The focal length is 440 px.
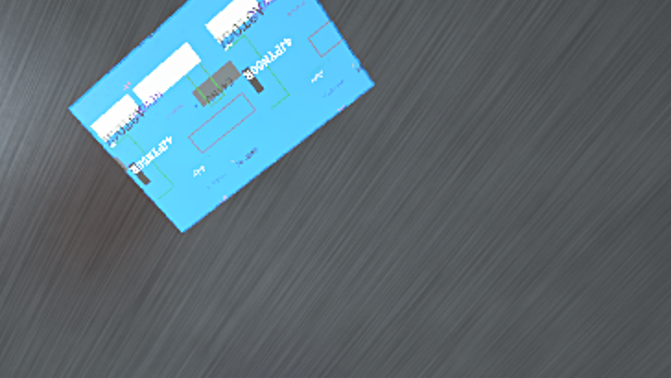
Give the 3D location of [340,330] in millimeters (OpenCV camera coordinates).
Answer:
(0, 68, 213)

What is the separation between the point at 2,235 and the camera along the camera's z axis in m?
0.161

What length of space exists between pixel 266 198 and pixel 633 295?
0.592ft

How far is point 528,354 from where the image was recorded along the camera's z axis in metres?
0.242

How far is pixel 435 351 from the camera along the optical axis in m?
0.229

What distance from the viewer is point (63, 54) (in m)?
0.148

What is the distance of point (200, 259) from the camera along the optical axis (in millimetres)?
186

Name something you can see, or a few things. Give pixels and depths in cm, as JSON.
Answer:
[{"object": "box", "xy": [223, 85], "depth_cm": 14.1}]

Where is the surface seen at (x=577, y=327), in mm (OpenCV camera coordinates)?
(111, 67, 243)

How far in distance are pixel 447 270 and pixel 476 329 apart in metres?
0.037

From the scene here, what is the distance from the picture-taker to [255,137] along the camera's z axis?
5.83 inches

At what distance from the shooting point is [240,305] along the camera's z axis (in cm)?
19.7

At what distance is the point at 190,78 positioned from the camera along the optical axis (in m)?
0.137
